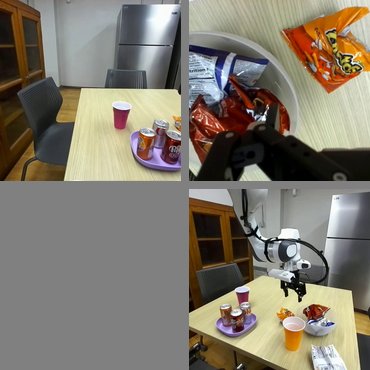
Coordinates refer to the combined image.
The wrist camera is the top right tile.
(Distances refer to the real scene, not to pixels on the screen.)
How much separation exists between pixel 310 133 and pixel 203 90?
197 mm

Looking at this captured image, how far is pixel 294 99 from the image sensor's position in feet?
0.712

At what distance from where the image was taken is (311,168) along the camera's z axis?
0.074 m

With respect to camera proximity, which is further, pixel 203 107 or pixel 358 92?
pixel 358 92

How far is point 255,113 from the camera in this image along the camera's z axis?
0.681 ft

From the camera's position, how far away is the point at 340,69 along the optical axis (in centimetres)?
20.8

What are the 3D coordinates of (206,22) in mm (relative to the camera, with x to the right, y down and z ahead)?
(-105, -98, 272)

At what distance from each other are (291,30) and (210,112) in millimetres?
146

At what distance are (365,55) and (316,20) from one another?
2.87 inches

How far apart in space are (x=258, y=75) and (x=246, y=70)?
2.1cm

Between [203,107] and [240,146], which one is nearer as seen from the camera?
[240,146]

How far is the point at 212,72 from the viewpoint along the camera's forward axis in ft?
0.788

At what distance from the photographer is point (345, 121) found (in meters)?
0.318

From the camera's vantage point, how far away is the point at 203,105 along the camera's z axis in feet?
0.720

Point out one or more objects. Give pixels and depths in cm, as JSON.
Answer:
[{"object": "crumpled red chip bag", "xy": [229, 115], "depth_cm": 23.9}, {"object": "blue-and-white bag", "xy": [200, 75], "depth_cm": 25.0}]

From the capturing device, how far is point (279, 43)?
0.893 ft

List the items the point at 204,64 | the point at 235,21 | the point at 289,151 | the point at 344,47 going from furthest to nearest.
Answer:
the point at 235,21
the point at 204,64
the point at 344,47
the point at 289,151

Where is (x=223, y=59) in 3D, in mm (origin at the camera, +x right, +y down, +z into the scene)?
(-69, -39, 236)
